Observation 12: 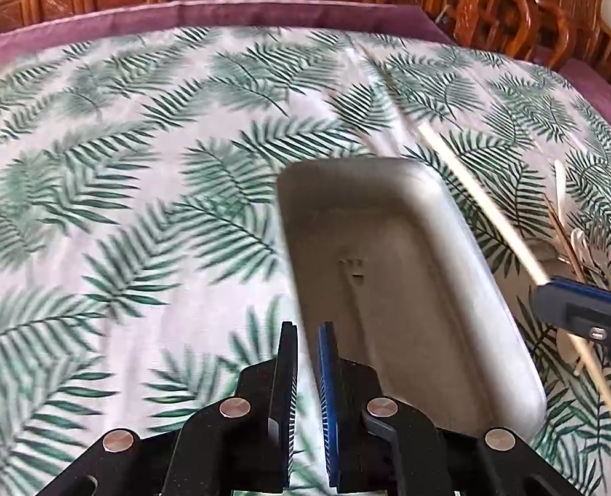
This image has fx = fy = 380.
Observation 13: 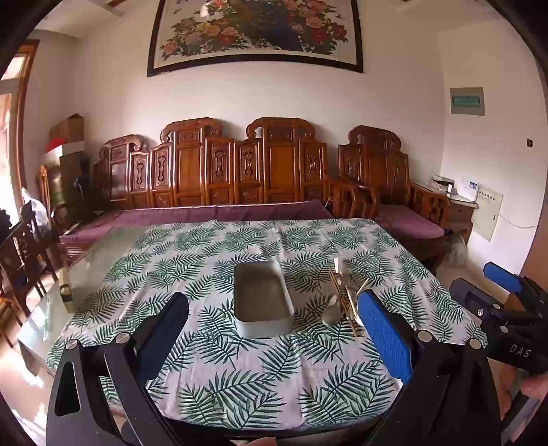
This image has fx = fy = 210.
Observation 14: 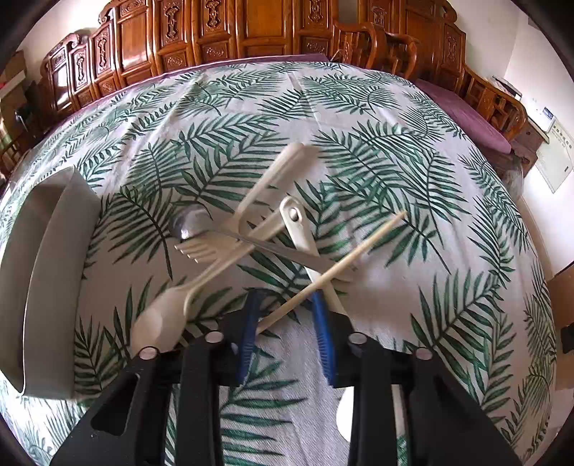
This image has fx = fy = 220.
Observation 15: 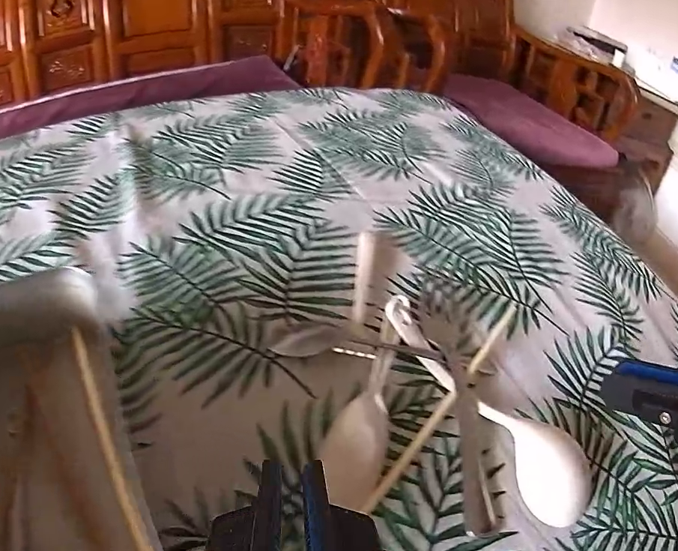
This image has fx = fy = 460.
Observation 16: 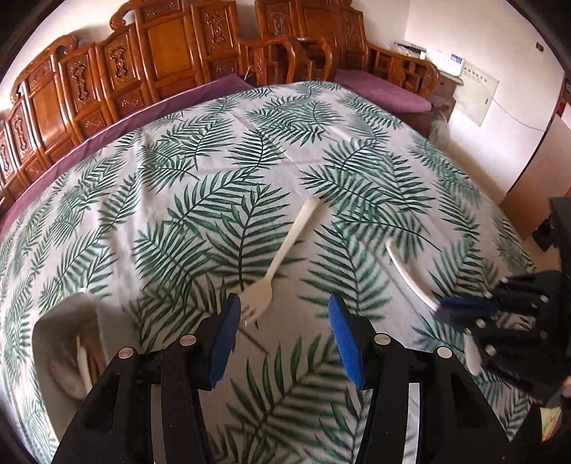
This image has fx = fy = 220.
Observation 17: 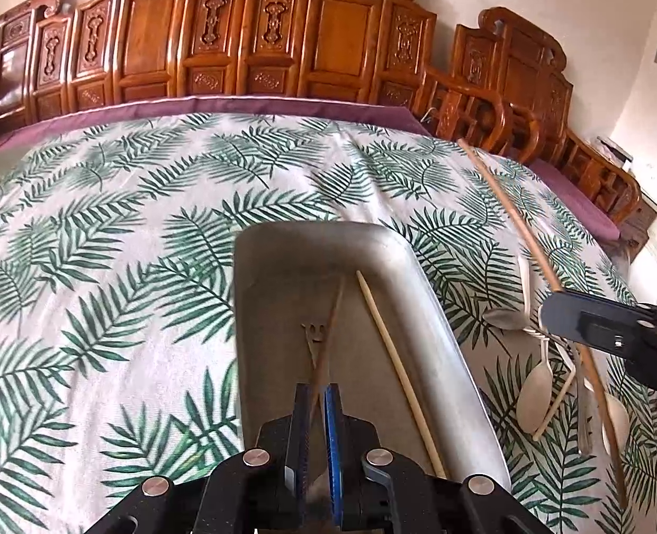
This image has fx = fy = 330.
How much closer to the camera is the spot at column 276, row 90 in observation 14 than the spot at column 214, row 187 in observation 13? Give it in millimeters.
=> 1238
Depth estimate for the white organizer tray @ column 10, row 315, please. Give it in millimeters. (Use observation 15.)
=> 216
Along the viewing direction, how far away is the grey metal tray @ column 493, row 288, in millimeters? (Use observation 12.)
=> 205
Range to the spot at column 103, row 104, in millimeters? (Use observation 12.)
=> 375
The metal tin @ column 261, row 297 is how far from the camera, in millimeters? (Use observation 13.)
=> 508
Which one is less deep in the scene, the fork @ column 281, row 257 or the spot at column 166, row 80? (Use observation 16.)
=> fork @ column 281, row 257
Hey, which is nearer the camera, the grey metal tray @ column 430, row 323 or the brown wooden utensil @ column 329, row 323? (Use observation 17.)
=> grey metal tray
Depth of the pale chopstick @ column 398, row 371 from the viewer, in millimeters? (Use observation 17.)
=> 208
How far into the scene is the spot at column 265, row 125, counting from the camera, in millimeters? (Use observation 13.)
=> 1429
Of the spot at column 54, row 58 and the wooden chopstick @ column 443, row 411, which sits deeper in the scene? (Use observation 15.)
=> spot at column 54, row 58
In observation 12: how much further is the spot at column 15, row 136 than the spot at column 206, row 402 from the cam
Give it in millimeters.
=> 130
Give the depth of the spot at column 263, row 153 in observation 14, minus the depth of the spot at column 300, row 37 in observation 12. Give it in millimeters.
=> -325
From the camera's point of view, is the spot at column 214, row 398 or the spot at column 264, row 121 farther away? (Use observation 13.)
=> spot at column 264, row 121
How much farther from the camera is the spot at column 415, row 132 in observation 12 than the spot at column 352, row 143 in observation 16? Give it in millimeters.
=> 84
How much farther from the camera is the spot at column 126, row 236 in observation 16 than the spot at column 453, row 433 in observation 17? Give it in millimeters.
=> 42
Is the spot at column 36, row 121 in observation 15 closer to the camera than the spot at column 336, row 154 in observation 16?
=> No
